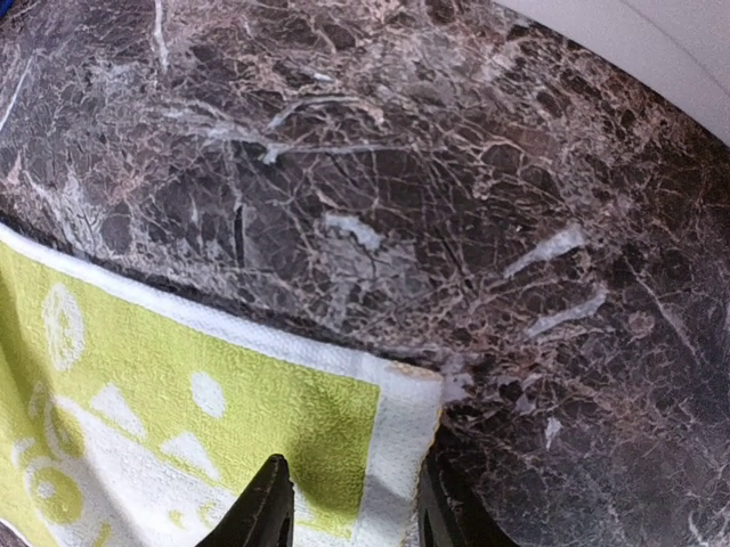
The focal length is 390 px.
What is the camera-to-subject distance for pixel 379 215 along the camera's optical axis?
0.096 metres

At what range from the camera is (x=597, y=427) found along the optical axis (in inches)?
3.38

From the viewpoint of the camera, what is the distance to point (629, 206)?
82 millimetres

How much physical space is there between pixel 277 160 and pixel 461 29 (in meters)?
0.062

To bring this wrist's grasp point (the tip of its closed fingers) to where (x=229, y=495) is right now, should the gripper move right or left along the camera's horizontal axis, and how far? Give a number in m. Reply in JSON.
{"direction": "left", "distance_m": 0.039}

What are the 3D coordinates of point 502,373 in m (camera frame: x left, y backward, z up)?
(-0.037, -0.091, -0.025)

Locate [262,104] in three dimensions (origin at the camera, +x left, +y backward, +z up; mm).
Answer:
(26, -102, 48)

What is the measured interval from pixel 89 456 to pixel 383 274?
13.3cm

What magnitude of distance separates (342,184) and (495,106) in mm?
44

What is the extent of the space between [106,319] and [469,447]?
0.119 metres

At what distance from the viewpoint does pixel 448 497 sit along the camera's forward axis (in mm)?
71

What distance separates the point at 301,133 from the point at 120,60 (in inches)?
3.39

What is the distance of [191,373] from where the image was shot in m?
0.105

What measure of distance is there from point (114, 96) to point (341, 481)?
0.149m

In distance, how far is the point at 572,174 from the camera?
8.5 centimetres

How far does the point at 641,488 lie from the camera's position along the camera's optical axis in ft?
0.270

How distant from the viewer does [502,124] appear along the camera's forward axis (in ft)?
0.291

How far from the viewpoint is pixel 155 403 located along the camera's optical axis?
108 mm

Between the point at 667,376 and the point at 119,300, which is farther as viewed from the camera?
the point at 119,300

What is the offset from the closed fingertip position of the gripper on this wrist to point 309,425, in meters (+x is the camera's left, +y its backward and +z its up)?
(0.012, -0.005, 0.011)

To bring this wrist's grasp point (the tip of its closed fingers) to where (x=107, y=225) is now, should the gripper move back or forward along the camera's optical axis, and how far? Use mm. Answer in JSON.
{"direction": "forward", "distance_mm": 22}

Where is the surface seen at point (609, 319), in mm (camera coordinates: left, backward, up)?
(-65, -85, -12)

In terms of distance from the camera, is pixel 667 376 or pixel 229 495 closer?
pixel 667 376

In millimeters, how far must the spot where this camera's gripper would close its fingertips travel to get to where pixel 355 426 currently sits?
13

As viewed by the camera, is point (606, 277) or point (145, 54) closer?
point (606, 277)
